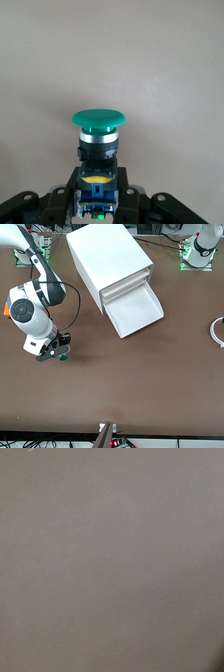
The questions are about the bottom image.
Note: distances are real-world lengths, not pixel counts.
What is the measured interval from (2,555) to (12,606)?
2.35 inches

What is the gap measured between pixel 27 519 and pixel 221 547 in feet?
0.878

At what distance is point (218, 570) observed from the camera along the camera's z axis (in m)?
0.586

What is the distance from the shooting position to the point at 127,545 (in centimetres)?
54.0

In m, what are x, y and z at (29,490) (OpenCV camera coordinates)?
(-0.099, -0.082, 0.503)

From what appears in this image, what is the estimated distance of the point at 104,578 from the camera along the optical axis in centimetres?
52.0

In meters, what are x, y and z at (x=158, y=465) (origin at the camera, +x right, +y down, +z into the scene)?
(0.059, -0.122, 0.578)

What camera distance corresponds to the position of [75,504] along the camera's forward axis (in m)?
0.523

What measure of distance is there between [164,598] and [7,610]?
0.668ft

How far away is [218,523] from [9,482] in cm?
28.9

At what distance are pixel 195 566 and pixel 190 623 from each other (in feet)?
0.252

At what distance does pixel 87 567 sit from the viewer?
514 millimetres

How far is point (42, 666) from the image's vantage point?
47.1 cm

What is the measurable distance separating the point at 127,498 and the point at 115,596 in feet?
0.420

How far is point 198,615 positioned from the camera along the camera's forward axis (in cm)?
56.2

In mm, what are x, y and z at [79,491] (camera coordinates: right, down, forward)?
(-41, -83, 528)

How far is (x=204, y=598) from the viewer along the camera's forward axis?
1.867ft

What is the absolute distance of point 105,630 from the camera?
50.8 cm
